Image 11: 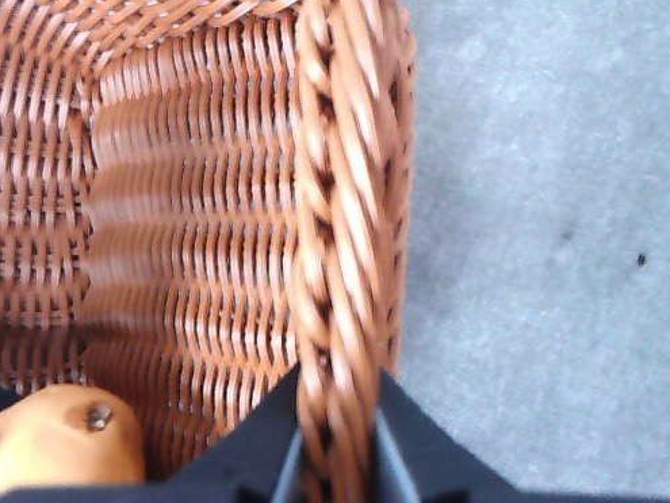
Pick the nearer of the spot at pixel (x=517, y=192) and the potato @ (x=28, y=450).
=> In the depth comparison of the spot at pixel (x=517, y=192) and the potato @ (x=28, y=450), the closer one is the potato @ (x=28, y=450).
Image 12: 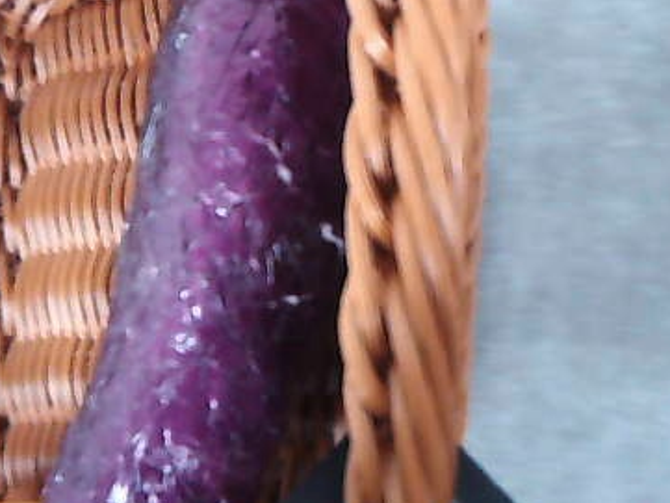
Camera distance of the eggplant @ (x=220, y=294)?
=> Seen from the camera, the eggplant @ (x=220, y=294) lies at a depth of 12.3 cm.
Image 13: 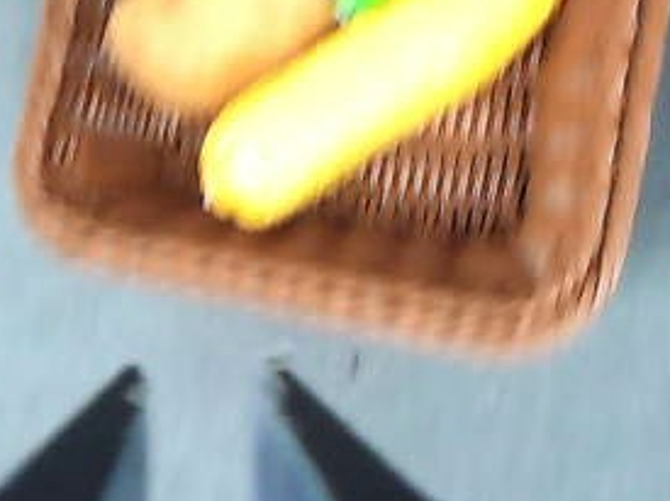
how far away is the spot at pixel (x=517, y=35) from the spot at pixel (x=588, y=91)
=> Measured point to point, the spot at pixel (x=588, y=91) and the spot at pixel (x=517, y=35) are 3.4 cm apart.
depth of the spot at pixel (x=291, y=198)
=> Along the camera's viewing axis, the spot at pixel (x=291, y=198) is 34.7 cm out.
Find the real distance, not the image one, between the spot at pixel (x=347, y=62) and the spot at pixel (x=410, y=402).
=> From the spot at pixel (x=347, y=62) to the spot at pixel (x=410, y=402) it is 12.0 cm.
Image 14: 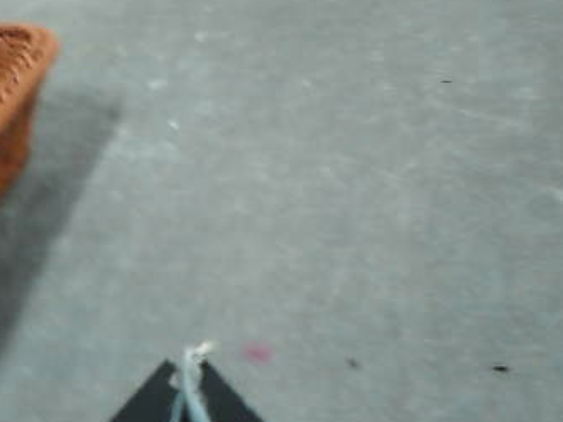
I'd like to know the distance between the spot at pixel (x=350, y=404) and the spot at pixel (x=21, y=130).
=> In the real scene, the spot at pixel (x=350, y=404) and the spot at pixel (x=21, y=130) are separated by 22.8 cm, point to point.
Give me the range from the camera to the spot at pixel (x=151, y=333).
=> The estimated depth of the spot at pixel (x=151, y=333) from the camera is 30.7 cm.
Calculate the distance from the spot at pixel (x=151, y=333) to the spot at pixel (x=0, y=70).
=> distance from the spot at pixel (x=151, y=333) to the spot at pixel (x=0, y=70) is roughly 20.7 cm
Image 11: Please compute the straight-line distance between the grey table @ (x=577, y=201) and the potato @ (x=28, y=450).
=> Between the grey table @ (x=577, y=201) and the potato @ (x=28, y=450), the distance is 18.1 cm.
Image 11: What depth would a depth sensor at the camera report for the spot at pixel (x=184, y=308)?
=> By my estimate, the spot at pixel (x=184, y=308) is 19.3 cm from the camera.
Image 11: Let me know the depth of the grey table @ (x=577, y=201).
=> The grey table @ (x=577, y=201) sits 20.7 cm from the camera.
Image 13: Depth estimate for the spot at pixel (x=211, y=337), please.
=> Along the camera's viewing axis, the spot at pixel (x=211, y=337) is 39.7 cm out.
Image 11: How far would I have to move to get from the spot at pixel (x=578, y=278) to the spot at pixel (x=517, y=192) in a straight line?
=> The segment joining the spot at pixel (x=578, y=278) and the spot at pixel (x=517, y=192) has a length of 3.7 cm.
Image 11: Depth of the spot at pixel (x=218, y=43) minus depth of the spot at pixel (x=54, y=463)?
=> Along the optical axis, the spot at pixel (x=218, y=43) is offset behind the spot at pixel (x=54, y=463) by 4.7 cm.
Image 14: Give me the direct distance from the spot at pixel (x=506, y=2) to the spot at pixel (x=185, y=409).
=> In the real scene, the spot at pixel (x=506, y=2) and the spot at pixel (x=185, y=409) are separated by 53.3 cm, point to point.
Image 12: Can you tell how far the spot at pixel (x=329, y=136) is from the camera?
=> Measured from the camera, the spot at pixel (x=329, y=136) is 12.9 cm away.
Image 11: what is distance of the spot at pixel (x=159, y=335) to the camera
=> The scene depth at the spot at pixel (x=159, y=335) is 19.9 cm.
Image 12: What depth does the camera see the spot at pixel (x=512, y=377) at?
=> From where the picture was taken, the spot at pixel (x=512, y=377) is about 18.5 cm away.
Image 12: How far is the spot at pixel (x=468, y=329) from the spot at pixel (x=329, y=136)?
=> A straight line from the spot at pixel (x=468, y=329) to the spot at pixel (x=329, y=136) would be 4.3 cm long.
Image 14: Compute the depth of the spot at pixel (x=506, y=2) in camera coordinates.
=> The range from the camera to the spot at pixel (x=506, y=2) is 57.8 cm.
